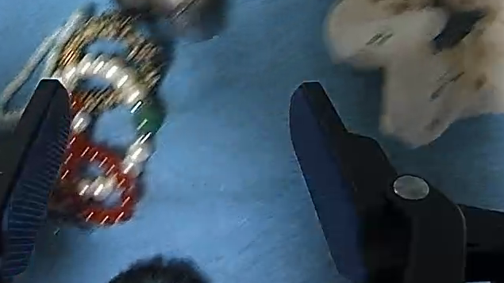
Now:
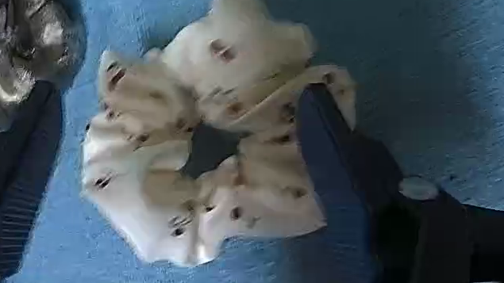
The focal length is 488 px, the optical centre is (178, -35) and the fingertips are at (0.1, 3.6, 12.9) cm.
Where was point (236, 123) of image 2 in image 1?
out of view
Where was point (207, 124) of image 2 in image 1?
out of view
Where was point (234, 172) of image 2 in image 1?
[473, 48]
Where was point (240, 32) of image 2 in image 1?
out of view
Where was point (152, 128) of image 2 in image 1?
out of view
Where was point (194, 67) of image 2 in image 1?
out of view
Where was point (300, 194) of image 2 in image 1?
out of view
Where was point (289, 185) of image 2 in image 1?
out of view
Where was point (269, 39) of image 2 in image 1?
out of view
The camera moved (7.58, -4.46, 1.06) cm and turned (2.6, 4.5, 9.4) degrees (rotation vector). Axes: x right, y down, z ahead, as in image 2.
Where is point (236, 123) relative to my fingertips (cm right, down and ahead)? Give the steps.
Match in image 1: out of view, so can't triangulate
Depth ≈ 13.2 cm
Right of the camera ≈ 1.6 cm
Down from the camera ≈ 4.5 cm
Offset = (right, down, depth) - fingertips = (1.6, 4.5, 13.2) - (0.1, 3.6, 12.9) = (1.5, 0.9, 0.3) cm
Would closing now pinch that exact spot? yes
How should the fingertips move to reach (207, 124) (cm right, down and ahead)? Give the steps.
Match in image 1: out of view, so can't triangulate
Depth ≈ 14.0 cm
Right of the camera ≈ 0.9 cm
Down from the camera ≈ 4.8 cm
Offset = (right, down, depth) - fingertips = (0.9, 4.8, 14.0) - (0.1, 3.6, 12.9) = (0.8, 1.2, 1.1) cm
Would closing now pinch that exact spot? maybe
